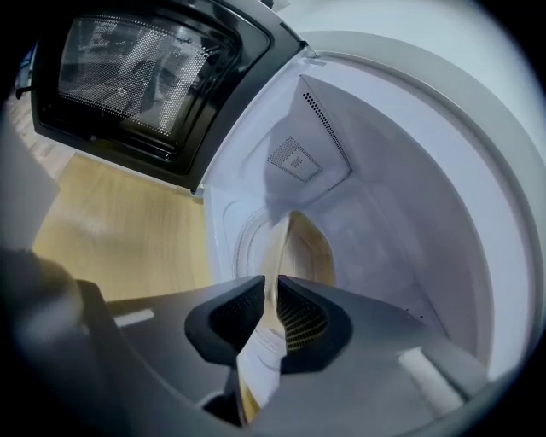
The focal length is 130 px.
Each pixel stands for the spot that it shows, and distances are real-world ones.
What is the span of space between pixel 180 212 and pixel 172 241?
0.155 feet

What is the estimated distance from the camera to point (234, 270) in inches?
5.48

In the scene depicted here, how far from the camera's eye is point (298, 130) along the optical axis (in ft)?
0.537

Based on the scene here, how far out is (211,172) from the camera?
0.564 ft

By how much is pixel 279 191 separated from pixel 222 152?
6.14 inches

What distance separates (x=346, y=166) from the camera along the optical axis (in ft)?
0.793

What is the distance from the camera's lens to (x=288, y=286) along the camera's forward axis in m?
0.088

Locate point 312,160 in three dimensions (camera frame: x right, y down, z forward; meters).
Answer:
(0.078, -0.109, 0.239)

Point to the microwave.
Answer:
[409,212]

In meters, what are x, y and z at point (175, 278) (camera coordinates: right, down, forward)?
(-0.115, 0.074, 0.121)

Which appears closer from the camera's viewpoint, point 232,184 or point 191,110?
point 191,110

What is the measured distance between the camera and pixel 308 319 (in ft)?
0.224

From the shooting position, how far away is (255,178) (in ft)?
0.738

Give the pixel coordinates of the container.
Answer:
[299,243]

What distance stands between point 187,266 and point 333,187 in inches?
13.30

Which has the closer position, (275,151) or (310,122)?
(310,122)

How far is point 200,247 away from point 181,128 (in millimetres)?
156

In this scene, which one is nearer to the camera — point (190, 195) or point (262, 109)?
point (262, 109)

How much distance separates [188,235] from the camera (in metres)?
0.160
